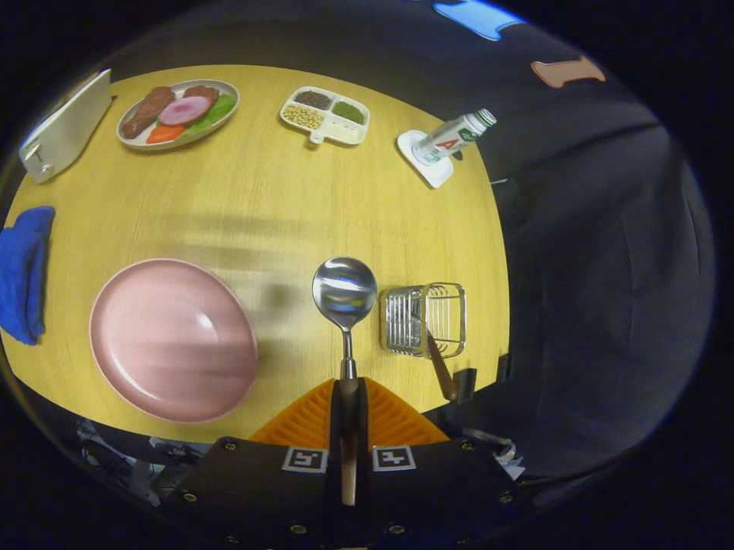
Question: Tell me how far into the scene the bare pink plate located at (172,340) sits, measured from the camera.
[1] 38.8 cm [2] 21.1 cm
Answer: 2

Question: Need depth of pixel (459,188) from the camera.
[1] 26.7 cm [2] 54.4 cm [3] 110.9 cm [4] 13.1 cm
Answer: 2

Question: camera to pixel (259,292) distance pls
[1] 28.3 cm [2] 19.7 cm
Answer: 1

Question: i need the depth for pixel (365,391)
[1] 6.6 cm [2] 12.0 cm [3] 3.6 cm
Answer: 2

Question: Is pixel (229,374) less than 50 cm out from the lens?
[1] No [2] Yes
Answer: 2

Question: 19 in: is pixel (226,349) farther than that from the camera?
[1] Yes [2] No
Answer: 2

